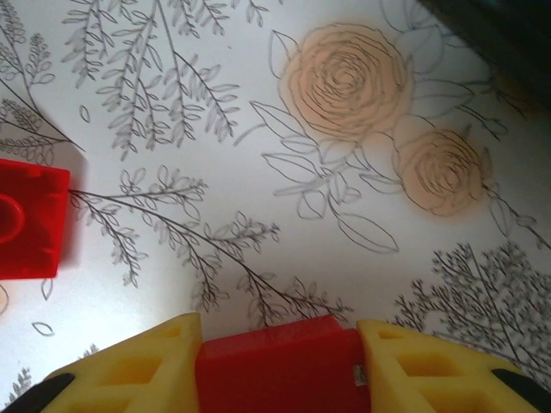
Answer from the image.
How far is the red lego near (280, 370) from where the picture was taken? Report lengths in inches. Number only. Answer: 3.2
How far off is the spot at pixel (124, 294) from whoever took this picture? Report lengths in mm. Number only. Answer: 101
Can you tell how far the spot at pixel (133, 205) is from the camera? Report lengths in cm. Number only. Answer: 10.3
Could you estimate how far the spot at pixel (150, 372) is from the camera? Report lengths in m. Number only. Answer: 0.064
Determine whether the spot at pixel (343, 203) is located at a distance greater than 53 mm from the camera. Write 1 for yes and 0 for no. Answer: 1
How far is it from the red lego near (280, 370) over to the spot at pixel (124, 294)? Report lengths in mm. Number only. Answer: 53
